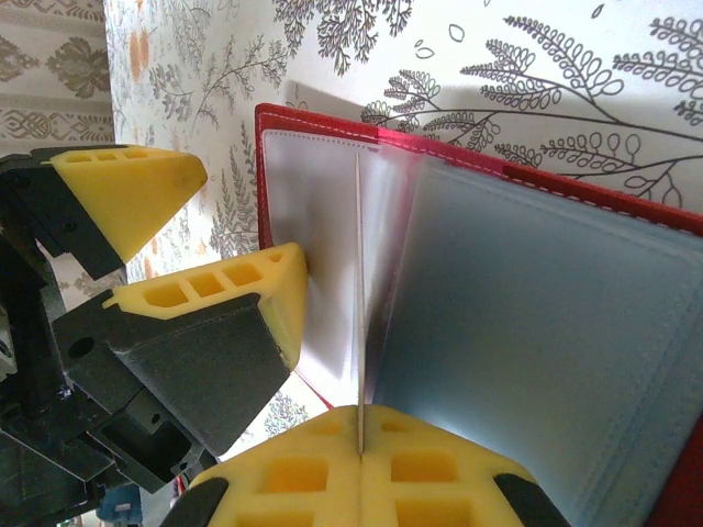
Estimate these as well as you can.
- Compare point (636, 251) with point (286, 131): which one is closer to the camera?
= point (636, 251)
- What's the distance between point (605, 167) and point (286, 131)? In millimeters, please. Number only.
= 101
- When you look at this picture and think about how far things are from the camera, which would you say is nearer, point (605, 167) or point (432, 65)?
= point (605, 167)
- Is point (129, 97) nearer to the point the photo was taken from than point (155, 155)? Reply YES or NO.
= NO
